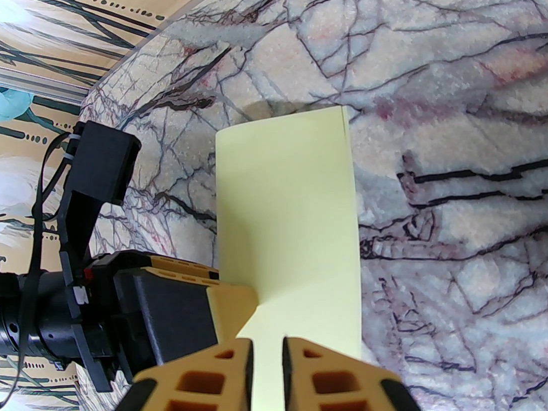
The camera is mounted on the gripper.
Question: How far forward is the paper at column 287, row 214, measured from the fingertips along where the gripper points?
Answer: Approx. 9.7 cm

